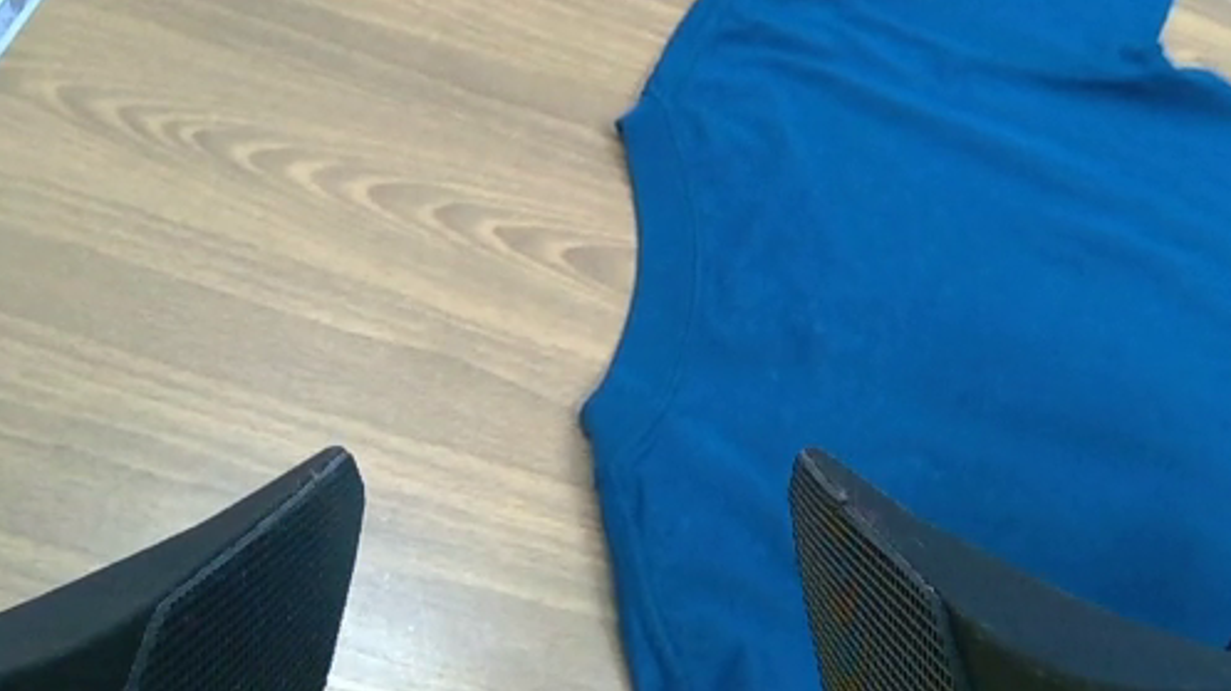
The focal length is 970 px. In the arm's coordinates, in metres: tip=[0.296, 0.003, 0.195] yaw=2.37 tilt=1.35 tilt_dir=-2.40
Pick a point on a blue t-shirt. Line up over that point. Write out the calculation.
Blue t-shirt: pixel (1004, 258)
Where the gripper would land: (454, 662)
Offset right in the image: about 0.226 m
Offset up in the image: about 0.175 m
Image right, in the arm's axes = (cos(yaw), sin(yaw)) = (cos(2.37), sin(2.37)) = (-0.717, 0.697)
Image up, in the arm's axes = (-sin(yaw), cos(yaw)) = (-0.697, -0.717)
Move = offset right * image right + offset up * image up = 0.226 * (-0.717, 0.697) + 0.175 * (-0.697, -0.717) = (-0.284, 0.032) m
New position = tip + move = (0.296, 0.003) + (-0.284, 0.032) = (0.012, 0.035) m
Distance to move = sqrt((-0.284)^2 + 0.032^2) = 0.286 m
Lined up already (within 0.02 m)? 0.286 >= 0.02, so no
